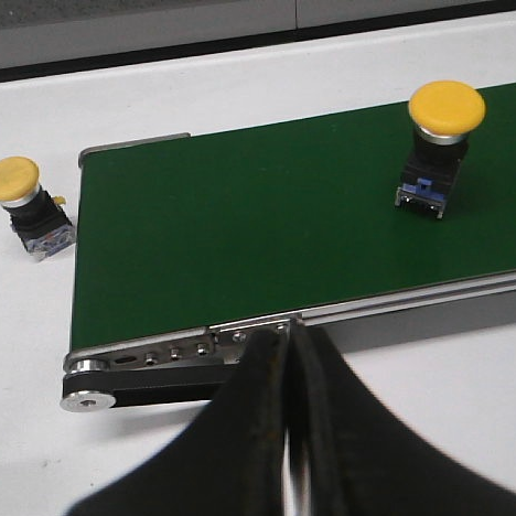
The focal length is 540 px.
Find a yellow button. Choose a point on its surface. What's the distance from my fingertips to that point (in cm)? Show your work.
Where the fingertips would meet: at (283, 397), depth ~ 11.6 cm
Yellow button: at (444, 107), depth ~ 27.8 cm
Ahead = object depth - fingertip depth = 27.8 - 11.6 = 16.2 cm
Right of the fingertips ~ 8.2 cm
Down from the fingertips ~ -10.2 cm
Total distance = sqrt(ahead**2 + right**2 + down**2) = sqrt(16.2**2 + 8.2**2 + (-10.2)**2) = 20.8 cm
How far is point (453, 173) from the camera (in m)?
0.30
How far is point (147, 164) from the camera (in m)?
0.37
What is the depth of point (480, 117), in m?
0.28
